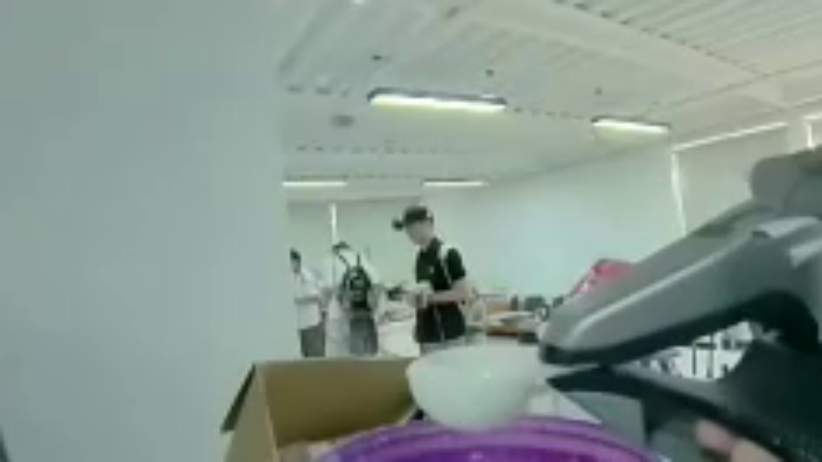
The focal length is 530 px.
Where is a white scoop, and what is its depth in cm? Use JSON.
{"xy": [466, 386], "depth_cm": 17.0}
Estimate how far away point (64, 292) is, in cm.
114.5
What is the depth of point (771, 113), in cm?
431.1
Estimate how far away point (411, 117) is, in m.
4.163
